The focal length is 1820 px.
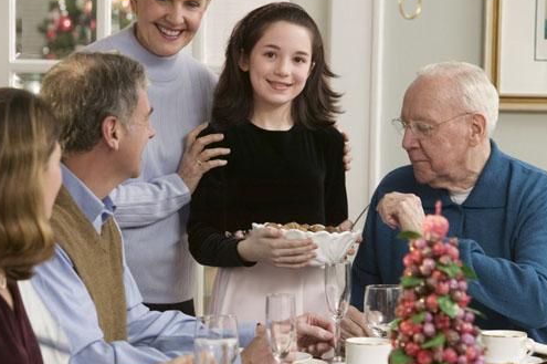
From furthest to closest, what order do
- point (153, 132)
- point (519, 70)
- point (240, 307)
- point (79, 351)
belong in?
point (519, 70), point (240, 307), point (153, 132), point (79, 351)

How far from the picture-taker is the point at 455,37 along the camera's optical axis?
5985 mm

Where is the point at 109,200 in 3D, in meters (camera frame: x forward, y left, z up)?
(3.78, 0.34, -0.04)

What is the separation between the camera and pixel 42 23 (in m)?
6.62

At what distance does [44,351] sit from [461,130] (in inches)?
64.6

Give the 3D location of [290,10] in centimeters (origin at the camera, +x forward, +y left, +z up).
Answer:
(493, -4, 46)

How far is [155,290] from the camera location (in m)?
4.94

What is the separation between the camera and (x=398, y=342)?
2.77 metres

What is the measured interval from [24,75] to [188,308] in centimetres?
177

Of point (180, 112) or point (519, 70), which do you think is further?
point (519, 70)

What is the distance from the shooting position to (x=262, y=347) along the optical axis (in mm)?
3338

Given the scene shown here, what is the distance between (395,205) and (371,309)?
93 centimetres

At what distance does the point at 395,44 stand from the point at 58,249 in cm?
288

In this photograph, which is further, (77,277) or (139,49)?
(139,49)

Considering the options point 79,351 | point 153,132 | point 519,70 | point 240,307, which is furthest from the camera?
point 519,70

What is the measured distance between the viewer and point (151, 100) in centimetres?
492

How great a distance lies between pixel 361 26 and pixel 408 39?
160mm

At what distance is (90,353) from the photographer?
332 cm

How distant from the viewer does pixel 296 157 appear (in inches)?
188

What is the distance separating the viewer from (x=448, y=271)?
2720 mm

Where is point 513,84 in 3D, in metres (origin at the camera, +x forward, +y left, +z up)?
(5.93, -0.78, 0.32)

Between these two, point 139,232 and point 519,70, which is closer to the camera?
point 139,232

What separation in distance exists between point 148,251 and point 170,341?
3.36 feet
